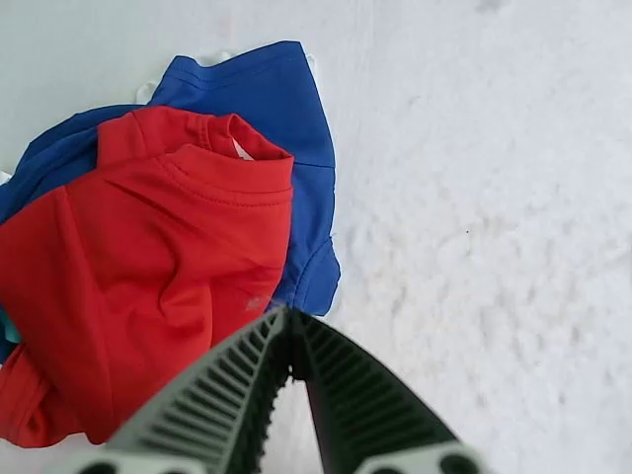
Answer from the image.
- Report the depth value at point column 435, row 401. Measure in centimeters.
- Approximately 29.4 cm
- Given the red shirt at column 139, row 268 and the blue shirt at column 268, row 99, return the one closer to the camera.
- The red shirt
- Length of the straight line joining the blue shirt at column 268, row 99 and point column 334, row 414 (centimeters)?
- Approximately 25.4 cm
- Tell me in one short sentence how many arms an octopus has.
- An octopus has eight arms.
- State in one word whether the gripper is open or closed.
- closed
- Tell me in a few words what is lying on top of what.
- red garment on blue garment
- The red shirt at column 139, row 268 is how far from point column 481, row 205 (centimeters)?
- Approximately 22.3 cm
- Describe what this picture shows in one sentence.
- A dark gripper reaches toward a pile of crumpled red and blue clothing on a white surface.
